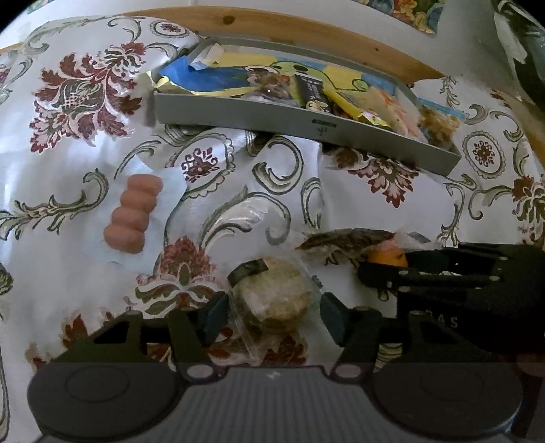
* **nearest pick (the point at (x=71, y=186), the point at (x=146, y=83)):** point at (x=71, y=186)
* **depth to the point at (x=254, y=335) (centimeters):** 14.8
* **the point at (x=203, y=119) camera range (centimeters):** 22.4
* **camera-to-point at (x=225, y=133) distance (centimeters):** 23.3
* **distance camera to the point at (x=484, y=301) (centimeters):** 8.7
